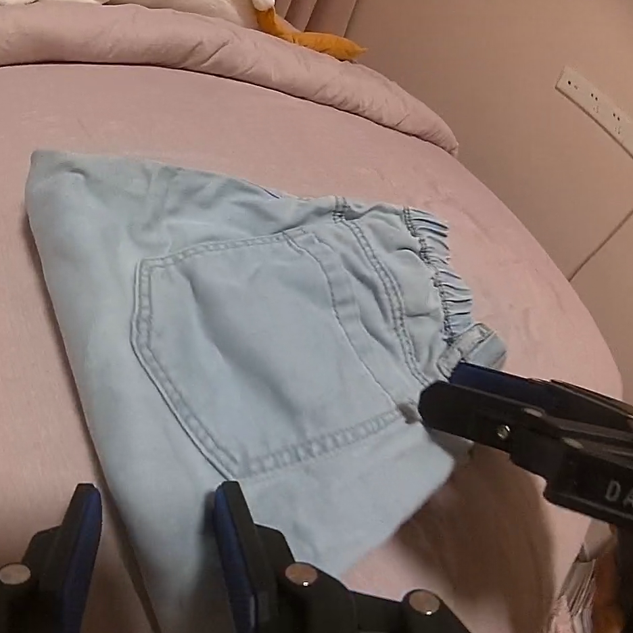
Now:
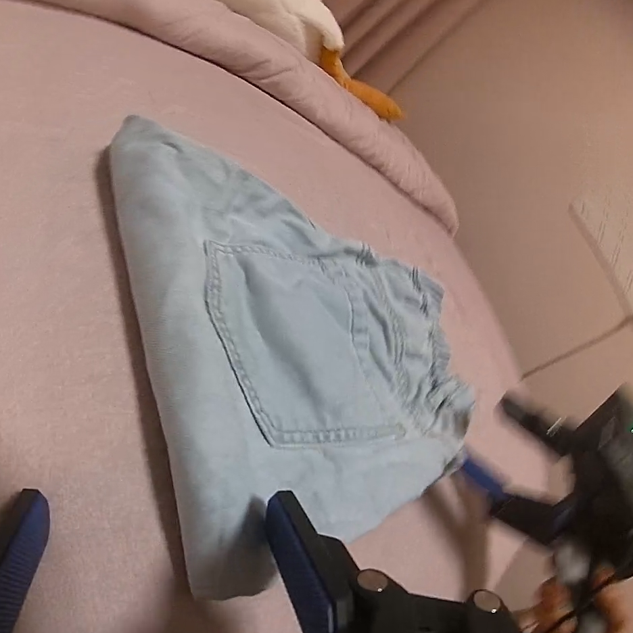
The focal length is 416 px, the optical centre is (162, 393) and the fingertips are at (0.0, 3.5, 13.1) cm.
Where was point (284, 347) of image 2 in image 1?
[245, 358]
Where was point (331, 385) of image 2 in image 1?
[307, 386]
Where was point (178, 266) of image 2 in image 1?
[96, 310]
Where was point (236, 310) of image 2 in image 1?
[180, 334]
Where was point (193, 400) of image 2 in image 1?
[128, 459]
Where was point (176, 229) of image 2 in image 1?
[92, 267]
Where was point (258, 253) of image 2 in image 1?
[204, 254]
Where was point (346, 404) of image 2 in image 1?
[330, 403]
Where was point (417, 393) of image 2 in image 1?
[429, 357]
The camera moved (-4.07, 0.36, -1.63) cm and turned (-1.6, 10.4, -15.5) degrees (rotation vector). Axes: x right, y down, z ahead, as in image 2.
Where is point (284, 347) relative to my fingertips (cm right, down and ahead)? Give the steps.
Same point in image 1: (245, 358)
Lens distortion: small
With the camera's turn undone = (245, 358) rotated by (1.6, -10.4, 15.5) degrees = (177, 360)
Parallax in x = 177 - 284 = -107 px
Pixels from centre = 177 - 162 = 15 px
Depth = (focal length * move right - pixels from centre * move ahead) / parallax = (416 * (-4.07) - 15 * (-1.63)) / (-107) = (-1693.12 - (-24.45)) / (-107) = -1668.67 / (-107) = 15.6 cm
Right of the camera = (x - centre x) * depth / focal length = (284 - 162) * 15.6 / 416 = 4.6 cm
Down from the camera = (y - centre y) * depth / focal length = (347 - 393) * 15.6 / 416 = -1.7 cm
Offset = (right, down, depth) - fingertips = (4.6, -1.7, 15.6) - (0.0, 3.5, 13.1) = (4.6, -5.2, 2.5) cm
Between the fingers? no
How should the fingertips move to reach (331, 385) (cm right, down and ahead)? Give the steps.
Same point in image 1: (307, 386)
Lens distortion: small
With the camera's turn undone = (307, 386) rotated by (1.6, -10.4, 15.5) degrees = (226, 402)
Parallax in x = 226 - 331 = -105 px
Pixels from centre = 226 - 162 = 64 px
Depth = (focal length * move right - pixels from centre * move ahead) / parallax = (416 * (-4.07) - 64 * (-1.63)) / (-105) = (-1693.12 - (-104.32)) / (-105) = -1588.8 / (-105) = 15.1 cm
Right of the camera ~ 6.5 cm
Down from the camera ~ -0.3 cm
Offset = (right, down, depth) - fingertips = (6.5, -0.3, 15.1) - (0.0, 3.5, 13.1) = (6.5, -3.8, 2.0) cm
Between the fingers? no
